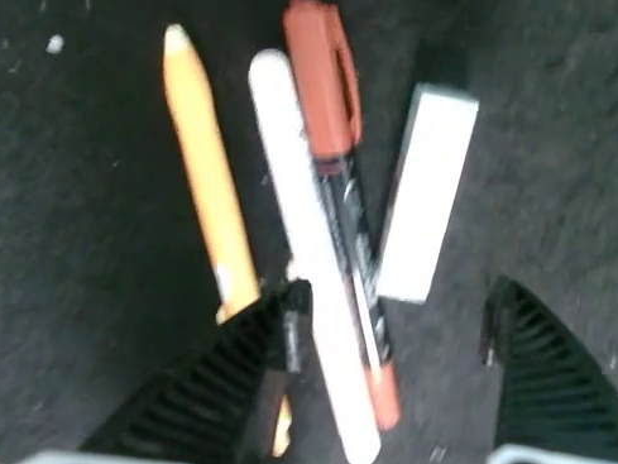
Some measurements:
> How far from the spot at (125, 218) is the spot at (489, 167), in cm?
11.7 centimeters
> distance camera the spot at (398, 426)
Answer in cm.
21.1 centimeters
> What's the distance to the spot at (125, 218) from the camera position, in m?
0.188 meters
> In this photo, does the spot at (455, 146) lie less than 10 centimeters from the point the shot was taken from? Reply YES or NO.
NO
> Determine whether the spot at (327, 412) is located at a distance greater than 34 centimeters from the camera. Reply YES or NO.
NO
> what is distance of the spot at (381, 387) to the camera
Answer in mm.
200 millimeters
